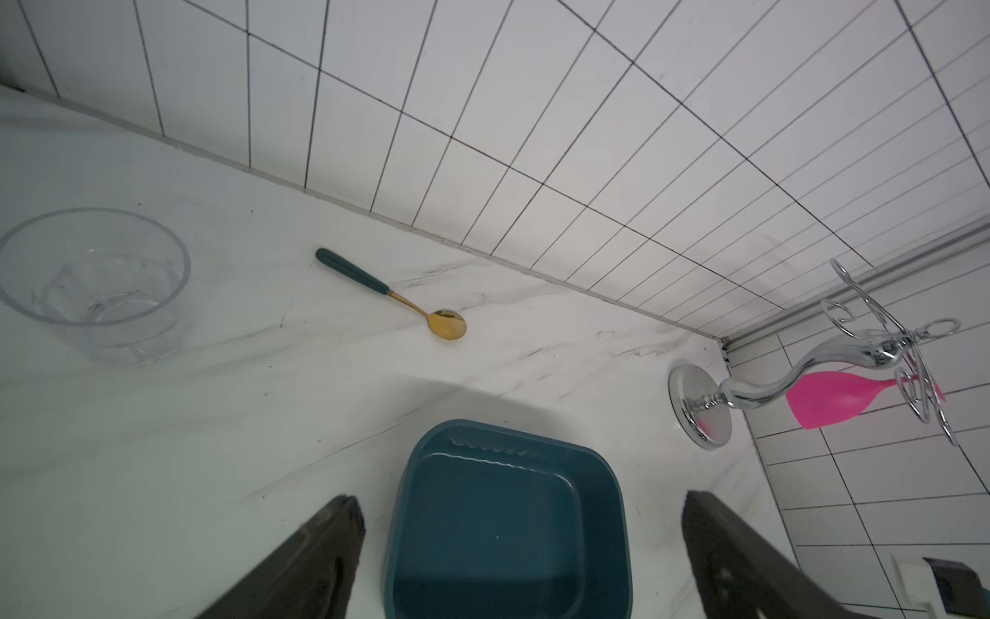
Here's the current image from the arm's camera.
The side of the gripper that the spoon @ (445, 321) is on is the left.
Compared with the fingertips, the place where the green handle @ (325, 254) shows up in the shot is higher.
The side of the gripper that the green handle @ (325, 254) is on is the left.
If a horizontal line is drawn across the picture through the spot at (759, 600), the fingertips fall above it.
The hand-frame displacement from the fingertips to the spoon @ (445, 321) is 8.2 centimeters to the left, 12.1 centimeters down and 32.3 centimeters forward.
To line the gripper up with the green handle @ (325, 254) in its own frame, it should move 21.0 centimeters to the left and 3.5 centimeters down.
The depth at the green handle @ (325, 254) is 39.1 centimeters.
